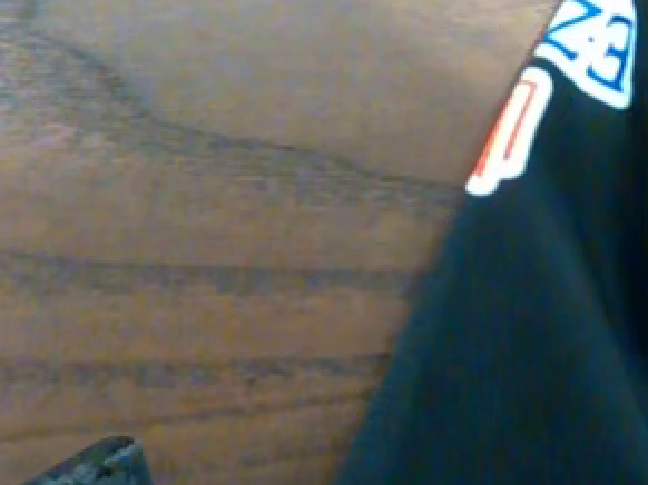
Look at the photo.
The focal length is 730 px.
The distance between the lens and the point at (544, 114) is 0.12 meters.
The distance from the camera to the point at (555, 359) is 0.12 meters.
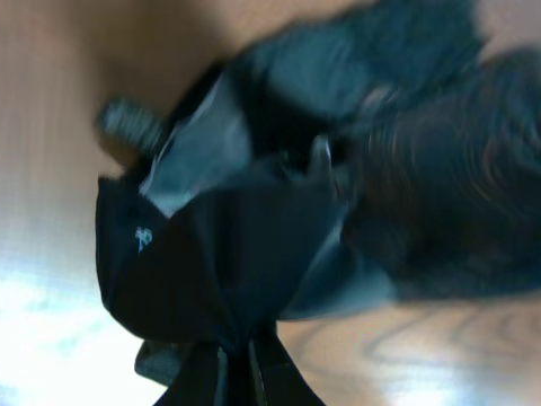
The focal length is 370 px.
The distance between the lens and the point at (67, 341) is 0.26 meters.
The distance from the camera to the point at (291, 370) is 0.06 meters.
